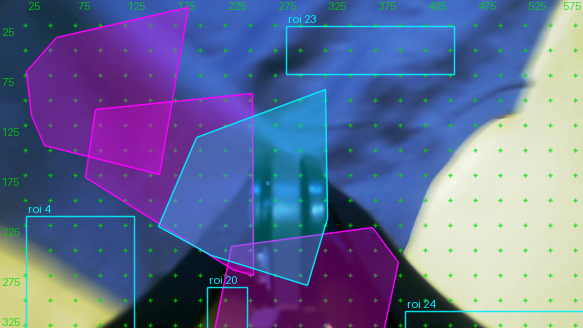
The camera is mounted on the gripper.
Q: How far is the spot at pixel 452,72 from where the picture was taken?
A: roughly 25 centimetres
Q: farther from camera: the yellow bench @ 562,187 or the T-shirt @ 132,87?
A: the yellow bench
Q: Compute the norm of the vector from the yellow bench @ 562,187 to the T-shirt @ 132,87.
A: roughly 31 centimetres
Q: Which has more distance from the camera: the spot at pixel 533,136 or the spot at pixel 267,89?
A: the spot at pixel 533,136
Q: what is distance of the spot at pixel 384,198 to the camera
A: roughly 22 centimetres
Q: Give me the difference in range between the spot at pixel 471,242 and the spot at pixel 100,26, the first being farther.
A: roughly 7 centimetres
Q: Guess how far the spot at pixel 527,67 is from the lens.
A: roughly 27 centimetres
